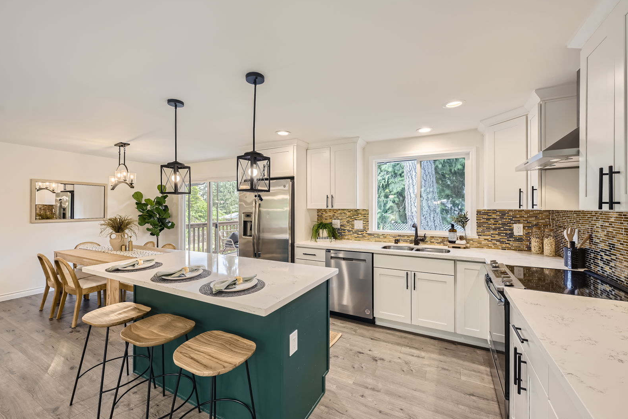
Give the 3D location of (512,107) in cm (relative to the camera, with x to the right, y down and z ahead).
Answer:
(185, -95, 249)

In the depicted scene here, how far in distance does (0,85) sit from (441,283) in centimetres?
419

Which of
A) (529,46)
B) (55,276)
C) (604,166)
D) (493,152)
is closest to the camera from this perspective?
(604,166)

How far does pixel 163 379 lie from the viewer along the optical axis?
2.05 metres

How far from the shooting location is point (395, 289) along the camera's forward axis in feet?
10.1

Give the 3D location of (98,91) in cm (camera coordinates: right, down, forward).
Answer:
(-175, -96, 218)

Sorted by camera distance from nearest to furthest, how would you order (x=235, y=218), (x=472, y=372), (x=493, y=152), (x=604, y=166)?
(x=604, y=166)
(x=472, y=372)
(x=493, y=152)
(x=235, y=218)

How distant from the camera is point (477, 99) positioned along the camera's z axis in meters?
2.34

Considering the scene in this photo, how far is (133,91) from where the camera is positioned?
217 cm

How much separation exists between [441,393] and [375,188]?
2.52m

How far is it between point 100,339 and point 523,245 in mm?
4726

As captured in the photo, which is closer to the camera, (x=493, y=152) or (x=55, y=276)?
(x=493, y=152)

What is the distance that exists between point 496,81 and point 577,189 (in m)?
1.14

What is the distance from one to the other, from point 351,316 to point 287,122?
97.3 inches

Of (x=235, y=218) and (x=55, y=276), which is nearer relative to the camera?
(x=55, y=276)

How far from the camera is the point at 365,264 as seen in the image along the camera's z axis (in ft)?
10.6

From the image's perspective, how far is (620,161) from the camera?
1136mm

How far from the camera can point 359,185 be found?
3744mm

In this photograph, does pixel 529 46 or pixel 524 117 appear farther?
pixel 524 117

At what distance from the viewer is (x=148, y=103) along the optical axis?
243 centimetres

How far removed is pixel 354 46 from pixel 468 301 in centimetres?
256

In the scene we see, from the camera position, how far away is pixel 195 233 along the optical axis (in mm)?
5780

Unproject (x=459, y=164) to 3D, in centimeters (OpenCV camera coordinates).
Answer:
(186, -58, 342)
